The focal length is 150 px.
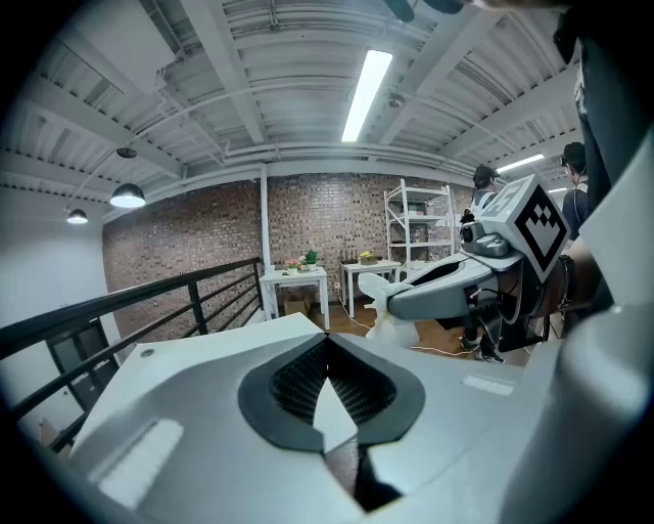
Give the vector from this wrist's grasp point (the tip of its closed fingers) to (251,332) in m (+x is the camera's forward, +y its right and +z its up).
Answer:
(0.468, -0.326, -0.249)

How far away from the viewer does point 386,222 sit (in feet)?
8.751

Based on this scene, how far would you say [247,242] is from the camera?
8.124ft

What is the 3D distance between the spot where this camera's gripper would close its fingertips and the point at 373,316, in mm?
2296

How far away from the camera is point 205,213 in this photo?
2.336 m

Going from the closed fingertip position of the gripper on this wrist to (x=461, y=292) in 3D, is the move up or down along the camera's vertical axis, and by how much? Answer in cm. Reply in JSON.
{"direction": "up", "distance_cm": 2.7}

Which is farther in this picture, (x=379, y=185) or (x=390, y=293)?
(x=379, y=185)

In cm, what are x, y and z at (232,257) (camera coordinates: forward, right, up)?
(246.1, -166.7, 4.6)

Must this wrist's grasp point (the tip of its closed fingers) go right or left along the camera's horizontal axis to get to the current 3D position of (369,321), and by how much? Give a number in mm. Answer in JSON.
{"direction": "right", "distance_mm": 574}

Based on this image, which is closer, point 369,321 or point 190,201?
point 369,321

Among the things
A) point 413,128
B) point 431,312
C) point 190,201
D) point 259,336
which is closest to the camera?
point 431,312

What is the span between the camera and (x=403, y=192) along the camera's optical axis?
2.069 meters

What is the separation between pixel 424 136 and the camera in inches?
84.24

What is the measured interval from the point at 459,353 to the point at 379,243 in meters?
2.069

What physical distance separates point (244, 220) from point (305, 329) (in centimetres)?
247.0

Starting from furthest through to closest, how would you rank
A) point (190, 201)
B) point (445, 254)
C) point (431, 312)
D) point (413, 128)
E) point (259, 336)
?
point (445, 254) > point (190, 201) > point (413, 128) > point (259, 336) > point (431, 312)

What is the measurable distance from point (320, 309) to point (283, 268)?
924 millimetres

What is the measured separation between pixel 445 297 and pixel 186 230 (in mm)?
3582

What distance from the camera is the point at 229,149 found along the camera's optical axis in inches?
77.10

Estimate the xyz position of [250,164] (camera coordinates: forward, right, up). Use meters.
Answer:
(2.190, -1.283, 1.599)

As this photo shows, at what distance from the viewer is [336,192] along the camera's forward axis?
258.0cm

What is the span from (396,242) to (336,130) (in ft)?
7.330

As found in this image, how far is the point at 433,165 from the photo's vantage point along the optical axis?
2487 millimetres

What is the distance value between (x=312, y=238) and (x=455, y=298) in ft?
8.344

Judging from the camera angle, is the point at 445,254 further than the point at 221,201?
Yes

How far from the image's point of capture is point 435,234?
278.9 centimetres

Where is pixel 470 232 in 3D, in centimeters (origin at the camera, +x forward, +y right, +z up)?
(13.7, 16.2, 3.1)
